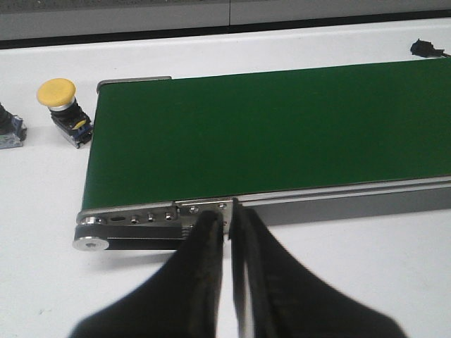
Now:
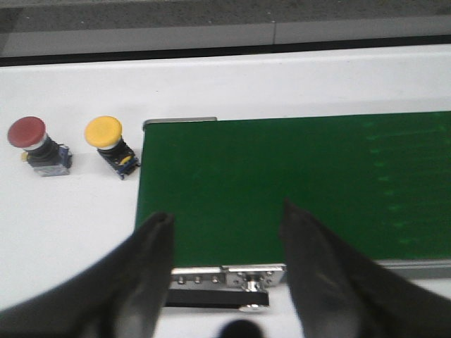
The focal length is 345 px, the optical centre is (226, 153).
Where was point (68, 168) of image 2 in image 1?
[21, 140]
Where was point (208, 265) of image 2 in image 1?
[160, 201]
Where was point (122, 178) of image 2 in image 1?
[78, 147]
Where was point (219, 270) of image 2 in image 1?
[171, 204]
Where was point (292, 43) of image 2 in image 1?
[246, 24]
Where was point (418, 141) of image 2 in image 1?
[361, 88]
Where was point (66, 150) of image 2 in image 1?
[20, 121]
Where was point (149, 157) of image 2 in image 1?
[103, 113]
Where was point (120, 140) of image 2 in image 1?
[74, 102]
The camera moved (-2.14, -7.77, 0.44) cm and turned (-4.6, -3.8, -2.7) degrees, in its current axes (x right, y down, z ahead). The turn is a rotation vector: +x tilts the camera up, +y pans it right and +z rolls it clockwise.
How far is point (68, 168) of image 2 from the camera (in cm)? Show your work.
In image 1: (21, 140)
Lens distortion: small
Corrected for the turn = (21, 140) rotated by (4.6, 3.8, 2.7) degrees = (51, 104)
Disparity in y = 104 - 168 = -64 px
Pixels from centre = 104 - 153 = -49 px
Depth = (focal length * move down - pixels from centre * move ahead) / disparity = (345 * (-7.77) - (-49) * 0.44) / (-64) = (-2680.65 - (-21.56)) / (-64) = -2659.09 / (-64) = 41.5 cm
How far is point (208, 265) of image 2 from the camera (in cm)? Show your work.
In image 1: (160, 201)
Lens distortion: small
Corrected for the turn = (160, 201) rotated by (4.6, 3.8, 2.7) degrees = (182, 170)
Disparity in y = 170 - 265 = -95 px
Pixels from centre = 170 - 153 = 17 px
Depth = (focal length * move down - pixels from centre * move ahead) / disparity = (345 * (-7.77) - 17 * 0.44) / (-95) = (-2680.65 - 7.48) / (-95) = -2688.13 / (-95) = 28.3 cm
